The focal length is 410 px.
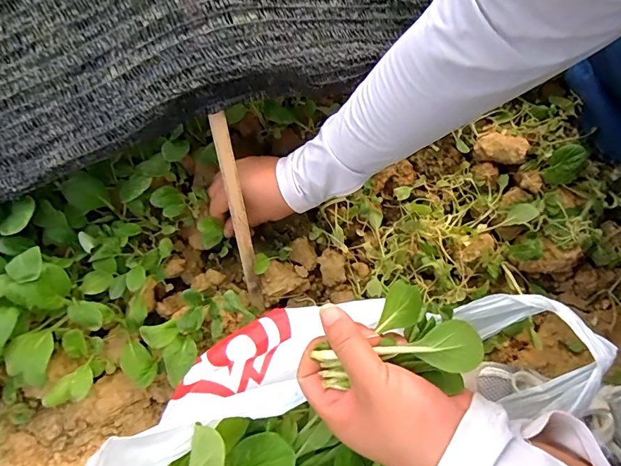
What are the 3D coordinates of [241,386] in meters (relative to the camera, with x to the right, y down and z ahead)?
(-0.046, 0.103, 0.287)

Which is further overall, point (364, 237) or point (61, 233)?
point (364, 237)

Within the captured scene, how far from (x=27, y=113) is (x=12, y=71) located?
0.035 m

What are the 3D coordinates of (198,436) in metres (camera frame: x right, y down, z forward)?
(-0.067, 0.121, 0.257)

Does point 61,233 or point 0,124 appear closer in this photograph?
point 0,124

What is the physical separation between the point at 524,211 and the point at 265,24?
345 mm

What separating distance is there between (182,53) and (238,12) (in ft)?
0.183

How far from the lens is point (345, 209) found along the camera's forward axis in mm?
472

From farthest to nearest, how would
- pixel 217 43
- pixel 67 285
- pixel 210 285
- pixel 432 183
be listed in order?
pixel 432 183 > pixel 210 285 > pixel 67 285 > pixel 217 43

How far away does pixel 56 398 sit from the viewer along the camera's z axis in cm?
38.4

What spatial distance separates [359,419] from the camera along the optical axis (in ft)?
0.721

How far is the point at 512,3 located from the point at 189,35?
0.741 feet

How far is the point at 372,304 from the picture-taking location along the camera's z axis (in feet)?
1.061

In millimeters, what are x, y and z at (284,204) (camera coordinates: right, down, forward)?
(-26, -29, 416)

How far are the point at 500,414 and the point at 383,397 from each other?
0.195ft

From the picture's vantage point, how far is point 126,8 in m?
0.322

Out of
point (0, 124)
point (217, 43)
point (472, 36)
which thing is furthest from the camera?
point (0, 124)

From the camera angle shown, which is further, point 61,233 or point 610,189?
point 610,189

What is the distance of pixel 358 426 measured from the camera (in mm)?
221

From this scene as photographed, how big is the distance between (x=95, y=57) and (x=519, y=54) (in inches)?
12.57

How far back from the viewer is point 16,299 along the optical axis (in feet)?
1.190

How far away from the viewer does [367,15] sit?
0.398 meters

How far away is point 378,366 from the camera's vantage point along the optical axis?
0.224 meters
